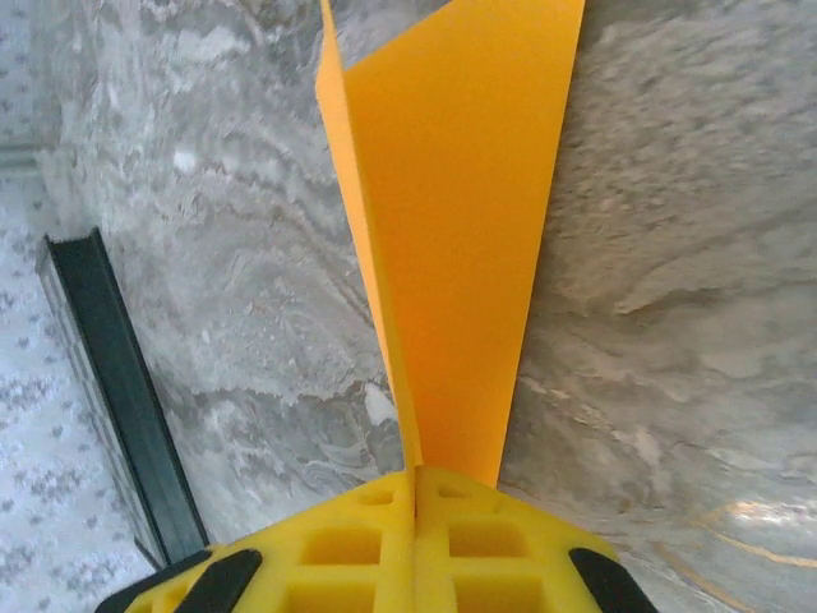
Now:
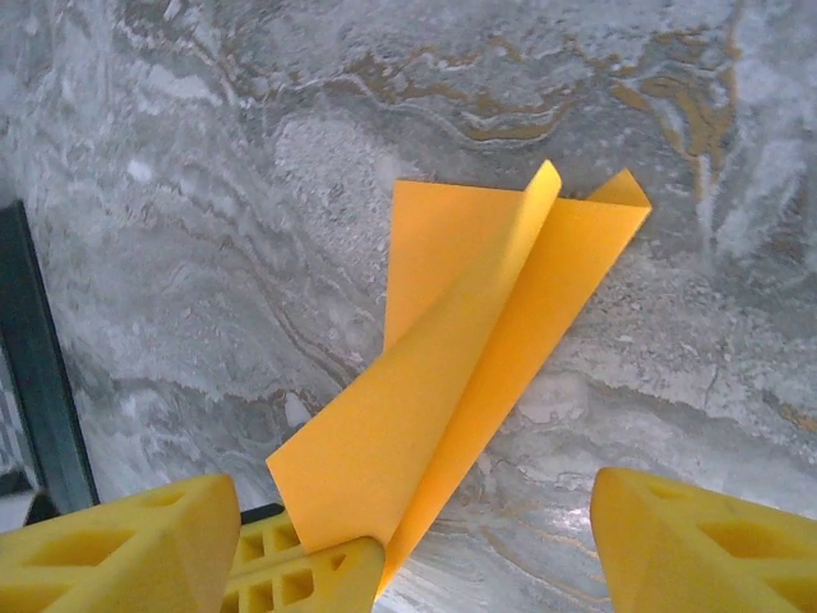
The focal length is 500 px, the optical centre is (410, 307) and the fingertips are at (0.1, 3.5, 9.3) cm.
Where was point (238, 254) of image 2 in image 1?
[290, 226]
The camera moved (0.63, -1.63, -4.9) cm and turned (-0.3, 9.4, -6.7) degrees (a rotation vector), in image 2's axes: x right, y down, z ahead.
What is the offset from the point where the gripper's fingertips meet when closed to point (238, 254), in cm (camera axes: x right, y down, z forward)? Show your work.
Match in image 1: (290, 226)
Lens distortion: small
With the camera's turn undone = (290, 226) rotated by (0.3, -9.4, 6.7) degrees = (210, 200)
Disparity in y = 200 - 254 = -54 px
Pixels from centre = 200 - 307 = -107 px
Depth = (focal length · move down - pixels from centre · move ahead) / disparity = (500 · (-1.63) - (-107) · (-4.9)) / (-54) = (-815 - 524.3) / (-54) = -1339.3 / (-54) = 24.8 cm
Right of the camera = (x - centre x) · depth / focal length = (238 - 410) · 24.8 / 500 = -8.5 cm
Down from the camera = (y - centre y) · depth / focal length = (254 - 307) · 24.8 / 500 = -2.6 cm
From the fingertips = (right, down, depth) - fingertips = (-8.5, -2.6, 24.8) - (0.1, 3.5, 9.3) = (-8.6, -6.1, 15.5) cm
Between the fingers? no
